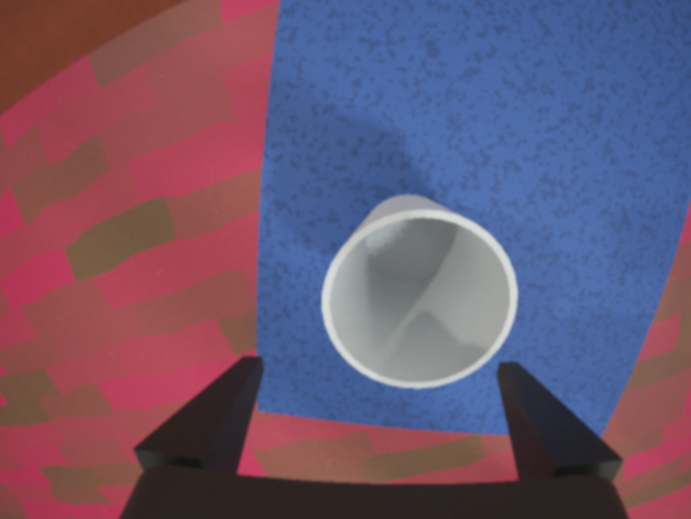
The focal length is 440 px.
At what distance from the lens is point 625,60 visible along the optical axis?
21.8cm

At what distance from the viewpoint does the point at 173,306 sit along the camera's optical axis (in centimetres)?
30.0

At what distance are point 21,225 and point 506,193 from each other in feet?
1.188

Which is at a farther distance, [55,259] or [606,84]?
[55,259]

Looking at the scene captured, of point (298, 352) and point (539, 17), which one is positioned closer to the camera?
point (539, 17)

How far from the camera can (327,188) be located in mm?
263

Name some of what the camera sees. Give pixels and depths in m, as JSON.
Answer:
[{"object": "cup", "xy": [418, 294], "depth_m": 0.259}]

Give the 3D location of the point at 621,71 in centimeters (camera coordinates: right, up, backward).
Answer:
(17.0, 12.2, -22.1)

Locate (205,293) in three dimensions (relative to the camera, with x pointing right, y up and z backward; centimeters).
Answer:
(-9.8, -2.3, -29.5)

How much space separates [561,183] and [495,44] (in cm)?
9.5

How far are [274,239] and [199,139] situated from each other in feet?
0.264

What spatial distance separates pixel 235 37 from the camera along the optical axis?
0.237m

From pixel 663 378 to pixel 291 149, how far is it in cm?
34.3

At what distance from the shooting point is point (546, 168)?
247 mm

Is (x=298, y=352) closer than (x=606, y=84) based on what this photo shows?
No

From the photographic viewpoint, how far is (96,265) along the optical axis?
0.966 ft

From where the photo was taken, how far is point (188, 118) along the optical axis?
25.6cm

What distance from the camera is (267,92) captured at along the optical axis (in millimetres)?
248
